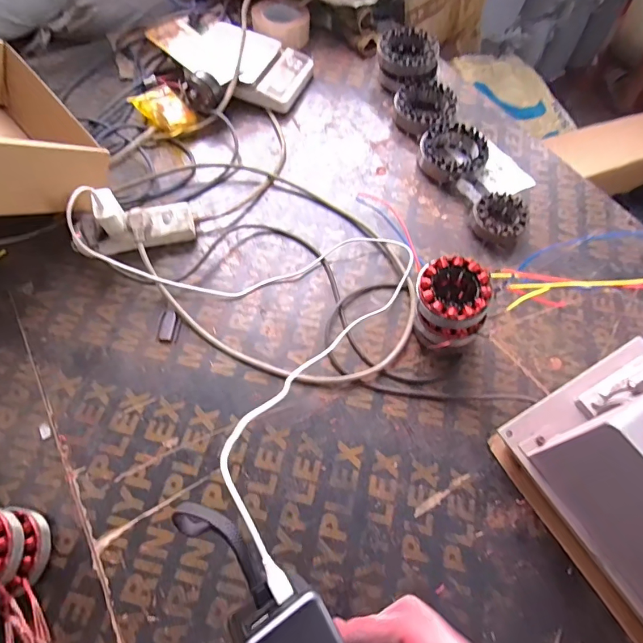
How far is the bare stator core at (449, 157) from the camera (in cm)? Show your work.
Opposite edges: (418, 156), (488, 156)
Actual size ≈ 12.5 cm
Size in the image = 488 − 418 = 70 px
Focal length ≈ 420 px
Depth = focal length × actual size / size in the image = 420 × 12.5 / 70 = 75.0 cm
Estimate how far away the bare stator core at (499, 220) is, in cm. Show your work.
Opposite edges: (470, 220), (528, 220)
Actual size ≈ 9.6 cm
Size in the image = 528 − 470 = 58 px
Depth = focal length × actual size / size in the image = 420 × 9.6 / 58 = 69.5 cm
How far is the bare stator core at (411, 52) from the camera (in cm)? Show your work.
Opposite edges: (377, 51), (438, 51)
Actual size ≈ 12.1 cm
Size in the image = 438 − 377 = 61 px
Depth = focal length × actual size / size in the image = 420 × 12.1 / 61 = 83.3 cm
